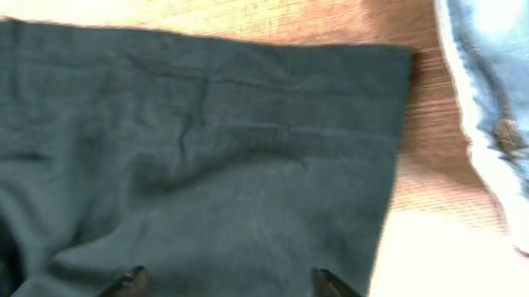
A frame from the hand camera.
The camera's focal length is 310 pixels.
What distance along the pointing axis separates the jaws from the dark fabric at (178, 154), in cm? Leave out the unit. 9.4
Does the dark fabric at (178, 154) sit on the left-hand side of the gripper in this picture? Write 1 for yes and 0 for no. 1
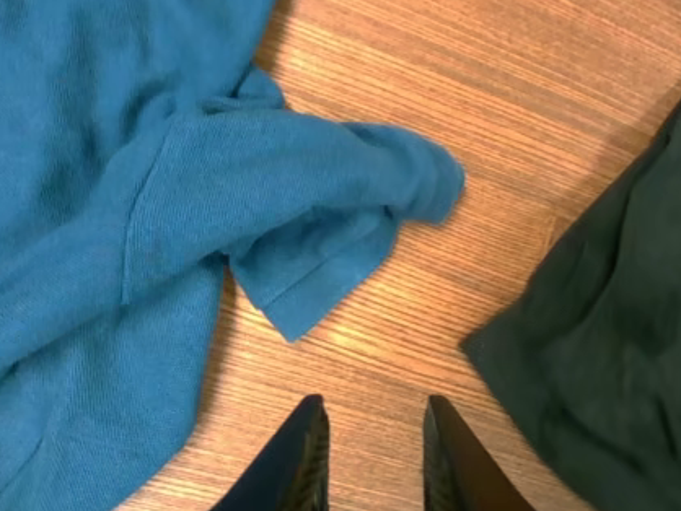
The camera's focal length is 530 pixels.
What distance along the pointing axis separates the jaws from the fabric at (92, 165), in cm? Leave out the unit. 12.3
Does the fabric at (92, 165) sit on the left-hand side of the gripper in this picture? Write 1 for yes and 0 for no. 1
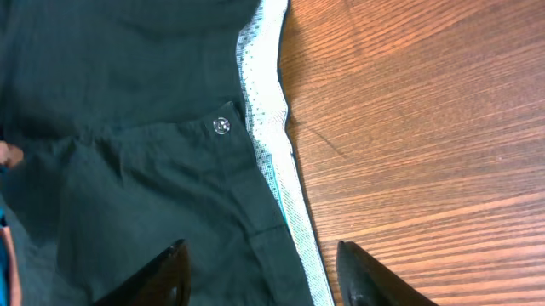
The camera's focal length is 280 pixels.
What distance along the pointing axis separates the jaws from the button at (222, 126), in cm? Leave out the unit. 16.9
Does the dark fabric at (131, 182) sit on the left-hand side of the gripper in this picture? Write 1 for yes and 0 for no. 1
